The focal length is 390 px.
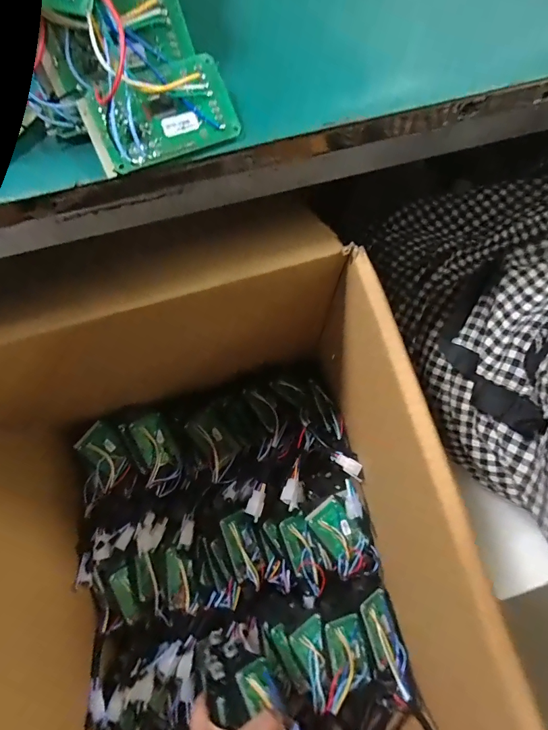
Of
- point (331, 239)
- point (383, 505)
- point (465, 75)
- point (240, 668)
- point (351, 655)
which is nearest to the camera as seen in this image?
point (331, 239)

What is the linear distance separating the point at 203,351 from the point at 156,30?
0.446 meters

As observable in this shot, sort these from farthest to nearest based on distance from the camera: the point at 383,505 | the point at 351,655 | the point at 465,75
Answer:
the point at 383,505 → the point at 465,75 → the point at 351,655

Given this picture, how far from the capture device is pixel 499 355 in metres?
0.368

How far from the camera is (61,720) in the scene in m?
0.505

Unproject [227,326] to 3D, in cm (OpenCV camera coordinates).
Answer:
(-7.3, -6.0, 61.3)

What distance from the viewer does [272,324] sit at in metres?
0.618

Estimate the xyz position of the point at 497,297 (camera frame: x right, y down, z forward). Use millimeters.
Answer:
(219, -66, 385)

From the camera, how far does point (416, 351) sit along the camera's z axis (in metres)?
0.435

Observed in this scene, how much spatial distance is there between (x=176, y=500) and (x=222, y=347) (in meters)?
0.247

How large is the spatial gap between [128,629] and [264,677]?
248 millimetres

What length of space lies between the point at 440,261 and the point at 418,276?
2.9 cm

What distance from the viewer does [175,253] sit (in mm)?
319

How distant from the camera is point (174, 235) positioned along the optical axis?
322mm

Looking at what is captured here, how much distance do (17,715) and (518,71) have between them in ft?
3.389

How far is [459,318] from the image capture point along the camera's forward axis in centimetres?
40.6

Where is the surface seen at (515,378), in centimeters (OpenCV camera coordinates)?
(21.1, 1.2, 34.5)

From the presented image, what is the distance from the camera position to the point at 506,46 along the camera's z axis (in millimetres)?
494

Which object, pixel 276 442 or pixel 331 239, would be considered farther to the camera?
pixel 276 442

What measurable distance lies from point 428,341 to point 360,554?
299 millimetres

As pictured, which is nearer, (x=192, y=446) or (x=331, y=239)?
(x=331, y=239)

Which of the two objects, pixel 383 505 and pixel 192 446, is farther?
pixel 383 505

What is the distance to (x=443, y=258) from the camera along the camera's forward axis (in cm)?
44.4
